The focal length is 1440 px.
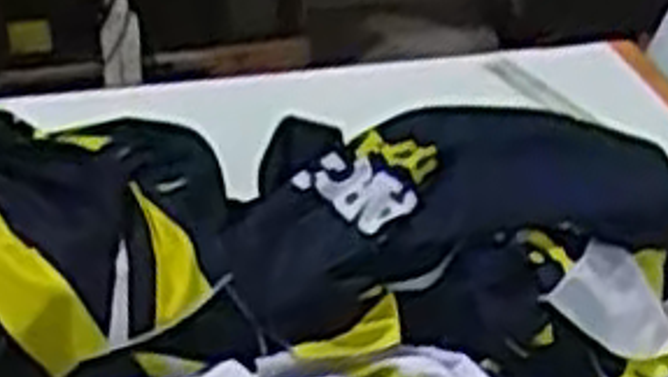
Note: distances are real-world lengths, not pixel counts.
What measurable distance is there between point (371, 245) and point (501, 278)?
8.6 centimetres

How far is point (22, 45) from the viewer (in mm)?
2385

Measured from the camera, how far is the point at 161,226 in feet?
3.187

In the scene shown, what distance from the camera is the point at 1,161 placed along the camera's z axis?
107.4 centimetres

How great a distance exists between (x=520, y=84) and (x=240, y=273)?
0.490m

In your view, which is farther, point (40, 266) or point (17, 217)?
point (17, 217)

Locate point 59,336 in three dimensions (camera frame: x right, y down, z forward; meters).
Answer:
(-0.170, 0.092, 0.906)

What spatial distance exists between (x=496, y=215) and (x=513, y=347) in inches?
3.39

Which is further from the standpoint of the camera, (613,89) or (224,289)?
(613,89)

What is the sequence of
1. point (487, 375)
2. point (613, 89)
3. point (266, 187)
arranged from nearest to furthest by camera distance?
point (487, 375) < point (266, 187) < point (613, 89)

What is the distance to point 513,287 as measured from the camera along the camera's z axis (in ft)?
2.990

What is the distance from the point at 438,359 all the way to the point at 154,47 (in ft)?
5.248

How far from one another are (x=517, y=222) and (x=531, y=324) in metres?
0.066

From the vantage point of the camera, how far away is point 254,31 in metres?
2.411

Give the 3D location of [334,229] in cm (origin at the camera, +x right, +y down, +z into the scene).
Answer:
(0.0, 2.7, 94.6)

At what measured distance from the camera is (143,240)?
3.117 ft

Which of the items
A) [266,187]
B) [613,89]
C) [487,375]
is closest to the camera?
[487,375]

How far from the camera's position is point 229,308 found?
37.01 inches

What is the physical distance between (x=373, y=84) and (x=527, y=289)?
0.426 metres

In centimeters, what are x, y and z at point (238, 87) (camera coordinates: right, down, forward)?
(-8.4, -8.9, 129.0)

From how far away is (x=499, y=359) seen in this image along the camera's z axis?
3.012 feet

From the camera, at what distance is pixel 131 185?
1.007 metres

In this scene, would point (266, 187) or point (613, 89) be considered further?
point (613, 89)
